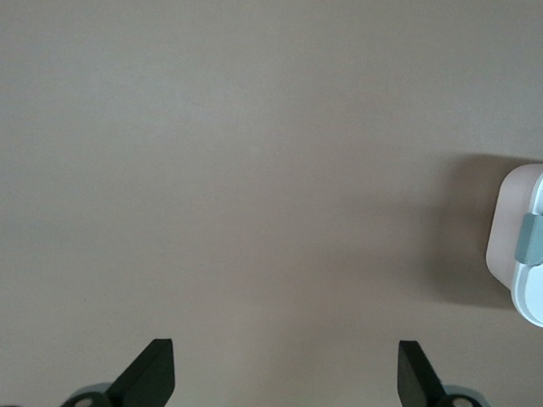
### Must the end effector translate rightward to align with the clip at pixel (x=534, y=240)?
Yep.

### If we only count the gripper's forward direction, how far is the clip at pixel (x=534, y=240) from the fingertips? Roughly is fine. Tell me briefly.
The approach depth from the fingertips to the clip at pixel (x=534, y=240) is about 32 cm.

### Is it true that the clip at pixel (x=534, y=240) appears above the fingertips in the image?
Yep.

